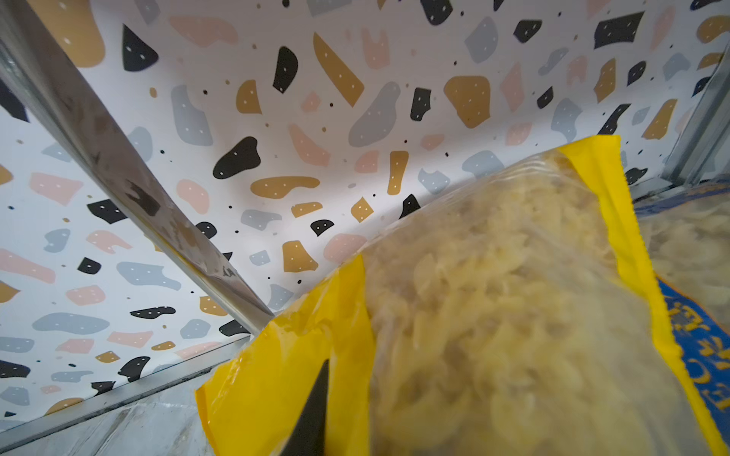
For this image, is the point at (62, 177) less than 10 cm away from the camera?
No.
